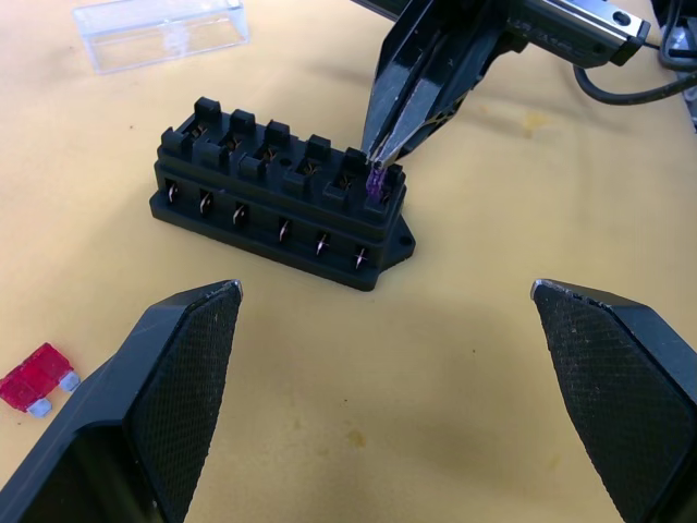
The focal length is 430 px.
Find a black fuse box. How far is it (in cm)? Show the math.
Location: (269, 193)
Endpoints: (158, 150), (413, 239)
Size in pixels = sqrt((413 - 158)^2 + (239 - 150)^2) = 270 px
Physical size: about 10.4 cm
Distance from the camera = focal length * physical size / size in pixels = 430 * 10.4 / 270 = 16.6 cm
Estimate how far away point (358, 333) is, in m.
0.15
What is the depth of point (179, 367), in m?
0.07
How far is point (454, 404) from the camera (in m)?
0.14
